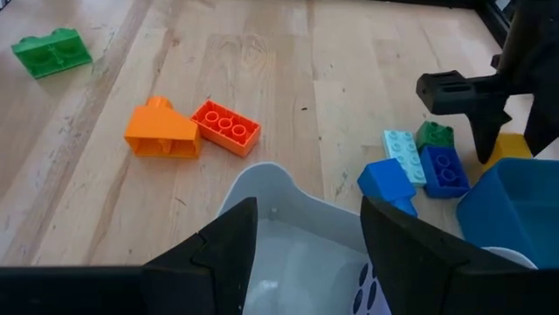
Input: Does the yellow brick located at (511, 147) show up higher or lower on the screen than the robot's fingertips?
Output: Higher.
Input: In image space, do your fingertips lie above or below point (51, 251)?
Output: Above.
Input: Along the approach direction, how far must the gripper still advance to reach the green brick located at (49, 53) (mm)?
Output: Around 236 millimetres.
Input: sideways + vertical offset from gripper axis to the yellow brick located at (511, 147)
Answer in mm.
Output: Right by 218 millimetres; down by 31 millimetres.
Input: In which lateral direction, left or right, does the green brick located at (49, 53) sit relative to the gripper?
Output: Left.
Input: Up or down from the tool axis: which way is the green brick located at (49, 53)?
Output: Up.
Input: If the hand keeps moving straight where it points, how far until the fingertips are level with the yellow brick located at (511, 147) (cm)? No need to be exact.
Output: Around 17 centimetres.
